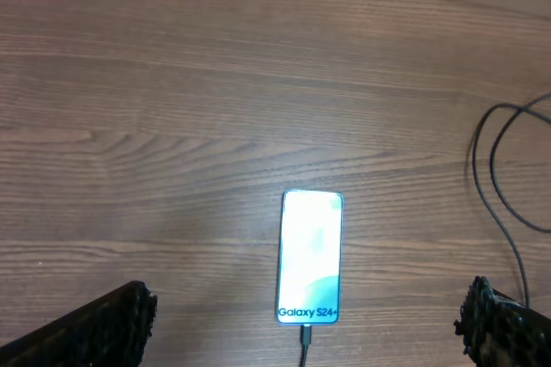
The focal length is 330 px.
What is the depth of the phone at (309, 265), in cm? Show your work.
Actual span ≈ 15.9 cm
Endpoints: (307, 324), (312, 190)
Span in pixels = √((312 − 307)² + (324 − 190)²) = 134 px
Depth = focal length × actual span / span in pixels = 330 × 15.9 / 134 = 39.2 cm
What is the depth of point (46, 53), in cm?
37.6
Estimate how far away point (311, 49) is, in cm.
45.4
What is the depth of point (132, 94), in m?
0.391
